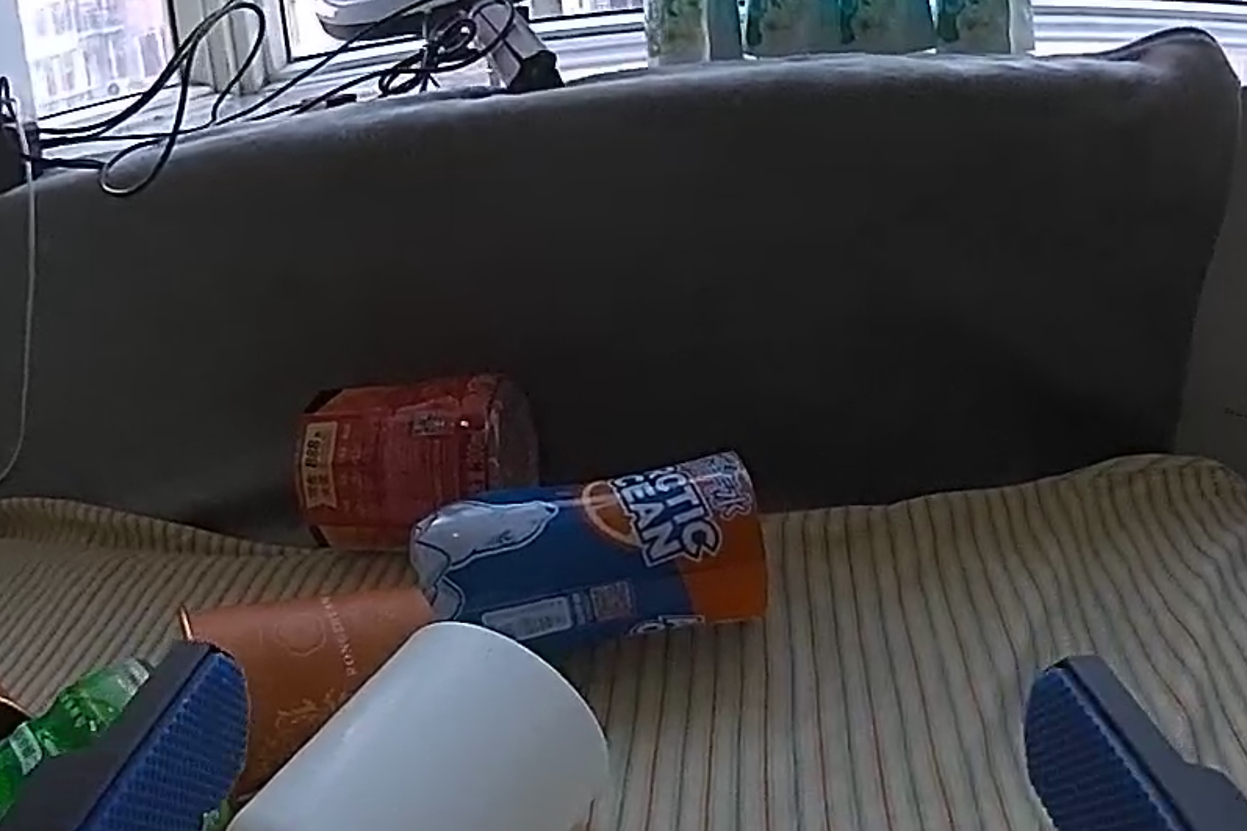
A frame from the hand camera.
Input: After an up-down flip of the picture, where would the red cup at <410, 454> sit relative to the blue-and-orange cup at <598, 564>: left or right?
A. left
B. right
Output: A. left
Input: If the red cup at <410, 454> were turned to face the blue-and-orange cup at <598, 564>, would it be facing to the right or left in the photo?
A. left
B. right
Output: B. right
